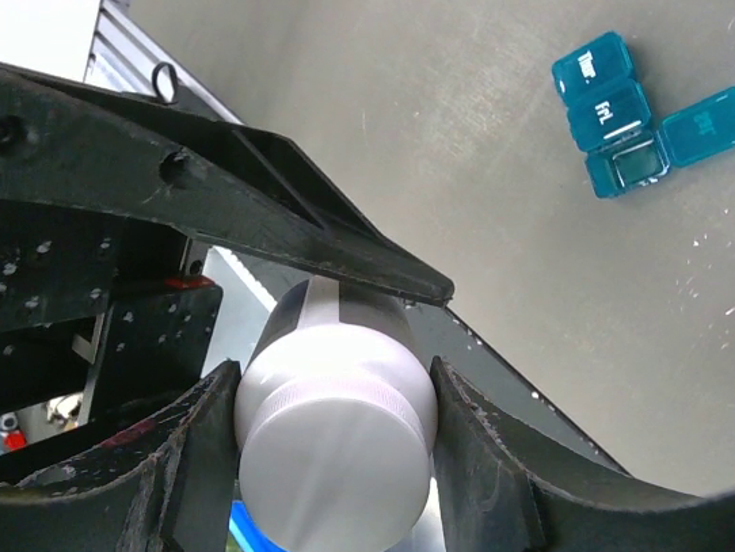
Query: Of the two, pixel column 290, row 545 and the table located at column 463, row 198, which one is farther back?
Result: table located at column 463, row 198
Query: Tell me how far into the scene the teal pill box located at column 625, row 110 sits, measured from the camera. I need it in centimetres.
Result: 30
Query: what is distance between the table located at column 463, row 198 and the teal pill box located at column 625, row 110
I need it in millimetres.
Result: 123
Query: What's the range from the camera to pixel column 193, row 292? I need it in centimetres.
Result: 18
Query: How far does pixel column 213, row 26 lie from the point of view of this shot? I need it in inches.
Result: 22
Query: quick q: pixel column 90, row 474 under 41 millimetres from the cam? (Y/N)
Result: N
